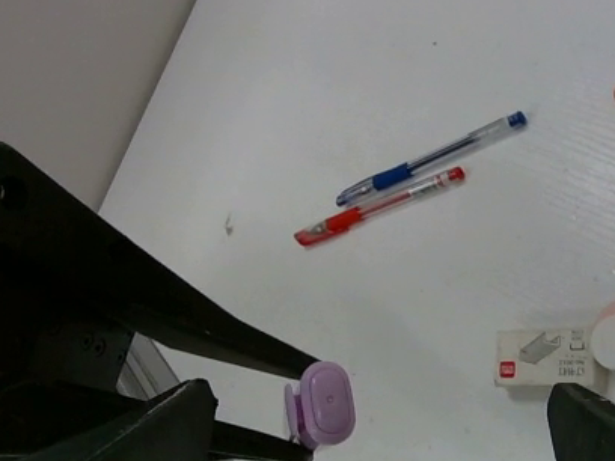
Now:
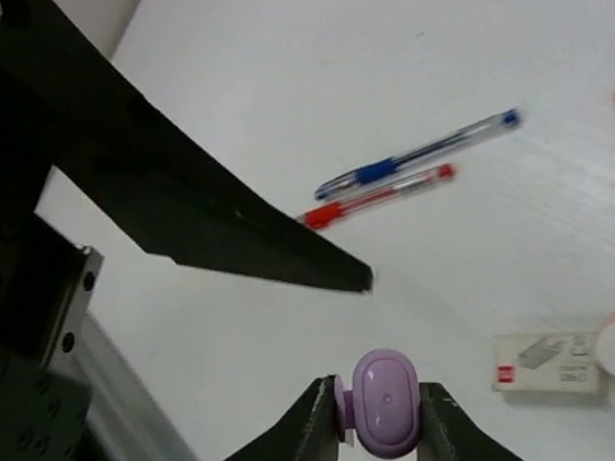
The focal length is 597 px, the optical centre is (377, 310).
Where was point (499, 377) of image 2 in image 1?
[501, 372]
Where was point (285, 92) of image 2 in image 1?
[311, 104]
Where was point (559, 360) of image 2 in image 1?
[558, 355]
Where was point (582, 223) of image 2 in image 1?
[584, 220]
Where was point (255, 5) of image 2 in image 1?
[285, 22]
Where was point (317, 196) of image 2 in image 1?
[338, 202]
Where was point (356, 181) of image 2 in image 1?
[373, 187]
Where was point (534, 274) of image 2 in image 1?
[538, 272]
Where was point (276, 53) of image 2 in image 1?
[303, 67]
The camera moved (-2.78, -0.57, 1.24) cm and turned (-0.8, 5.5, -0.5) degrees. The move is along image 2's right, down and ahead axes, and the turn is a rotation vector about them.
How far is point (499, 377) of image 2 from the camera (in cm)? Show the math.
Match in image 1: (501, 372)
Lens distortion: small
Without the rotation = (501, 372) rotated by (0.8, -5.5, 0.5) degrees = (442, 364)
Shift in x = 442 − 499 = -57 px
Pixels from centre = 442 − 377 = 65 px
Depth = (focal length × move right − pixels from centre × move ahead) / shift = (597 × (-2.78) − 65 × 1.24) / (-57) = (-1659.66 − 80.6) / (-57) = -1740.26 / (-57) = 30.5 cm
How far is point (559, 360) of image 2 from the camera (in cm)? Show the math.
Match in image 1: (558, 355)
Lens distortion: small
Without the rotation = (558, 355) rotated by (0.8, -5.5, 0.5) degrees = (497, 347)
Shift in x = 497 − 559 = -62 px
Pixels from centre = 497 − 377 = 120 px
Depth = (focal length × move right − pixels from centre × move ahead) / shift = (597 × (-2.78) − 120 × 1.24) / (-62) = (-1659.66 − 148.8) / (-62) = -1808.46 / (-62) = 29.2 cm
